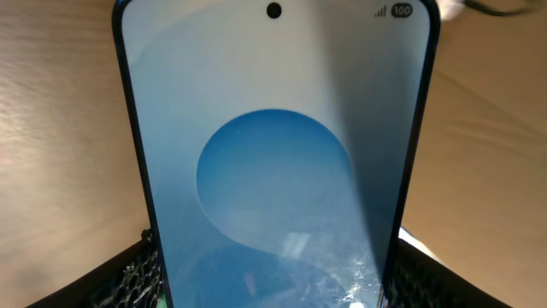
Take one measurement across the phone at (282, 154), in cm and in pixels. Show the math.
Physical size ≈ 7.7 cm
Edges: (137, 154), (414, 154)
Apparent size = 414 - 137 = 277 px
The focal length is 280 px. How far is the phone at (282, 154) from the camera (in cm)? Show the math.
Depth = focal length × physical size / apparent size = 280 × 7.7 / 277 = 7.8 cm
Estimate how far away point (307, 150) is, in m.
0.08
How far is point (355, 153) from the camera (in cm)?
7.7
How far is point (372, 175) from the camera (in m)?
0.08
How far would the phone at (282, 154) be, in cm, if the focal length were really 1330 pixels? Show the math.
Depth = focal length × physical size / apparent size = 1330 × 7.7 / 277 = 37.0 cm
